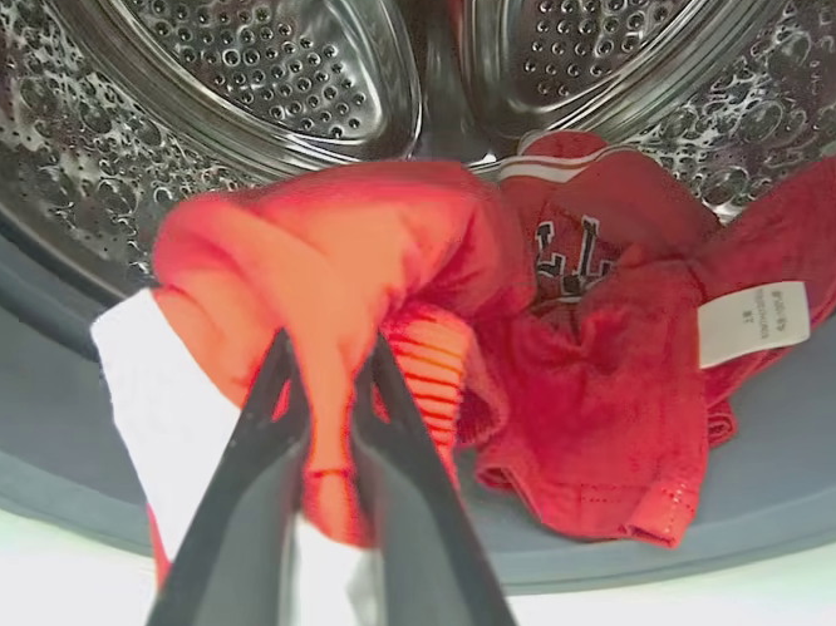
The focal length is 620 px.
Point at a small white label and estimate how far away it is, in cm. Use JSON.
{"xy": [753, 321], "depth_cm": 17.4}
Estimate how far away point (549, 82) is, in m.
0.437
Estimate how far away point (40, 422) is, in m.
0.185
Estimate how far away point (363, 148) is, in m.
0.476
